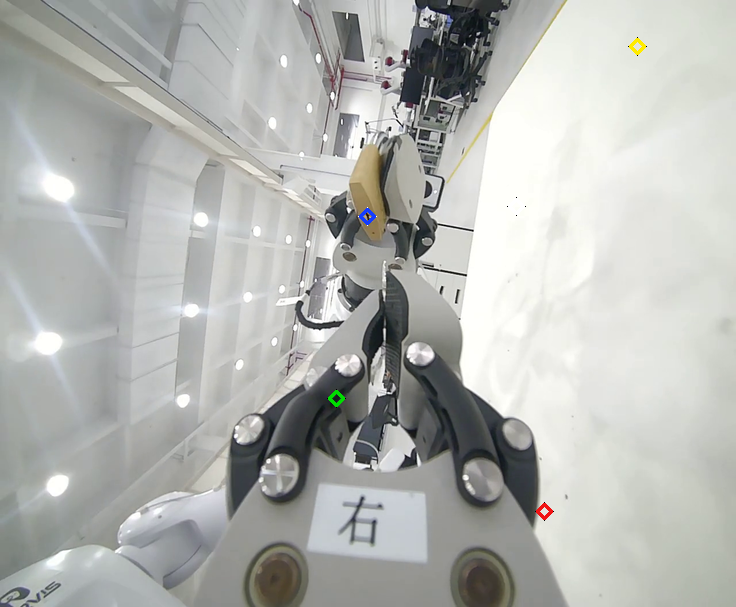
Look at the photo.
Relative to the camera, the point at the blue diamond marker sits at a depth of 0.167 metres.
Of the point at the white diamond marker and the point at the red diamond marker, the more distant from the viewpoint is the point at the white diamond marker.
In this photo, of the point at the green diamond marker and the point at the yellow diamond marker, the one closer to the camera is the point at the green diamond marker.
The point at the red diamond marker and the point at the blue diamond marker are 0.307 metres apart.
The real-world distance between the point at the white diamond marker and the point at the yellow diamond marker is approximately 0.215 metres.
